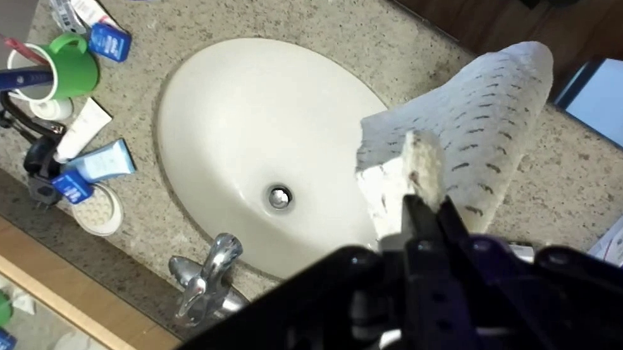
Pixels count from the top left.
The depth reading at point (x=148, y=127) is 72 centimetres.
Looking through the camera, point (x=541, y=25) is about 131 centimetres away.
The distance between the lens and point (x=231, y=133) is 70 centimetres.
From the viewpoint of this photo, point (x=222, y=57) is 66 centimetres away.
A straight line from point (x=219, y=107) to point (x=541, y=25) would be 107 centimetres long.
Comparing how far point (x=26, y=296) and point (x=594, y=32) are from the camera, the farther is point (x=594, y=32).
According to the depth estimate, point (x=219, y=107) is 69 centimetres from the camera.
